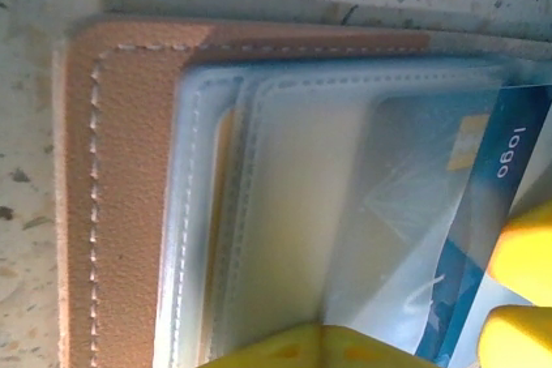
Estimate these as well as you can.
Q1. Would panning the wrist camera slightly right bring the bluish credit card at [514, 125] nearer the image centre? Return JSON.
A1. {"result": "yes"}

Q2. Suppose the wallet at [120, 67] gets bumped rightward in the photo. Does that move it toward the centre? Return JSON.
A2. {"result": "yes"}

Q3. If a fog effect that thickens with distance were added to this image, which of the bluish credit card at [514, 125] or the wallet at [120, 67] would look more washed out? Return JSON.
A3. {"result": "the bluish credit card"}

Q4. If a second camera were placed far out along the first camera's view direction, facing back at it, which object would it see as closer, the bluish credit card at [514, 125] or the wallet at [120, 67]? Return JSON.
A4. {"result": "the bluish credit card"}

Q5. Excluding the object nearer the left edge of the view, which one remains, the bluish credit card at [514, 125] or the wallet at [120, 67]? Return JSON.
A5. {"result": "the bluish credit card"}

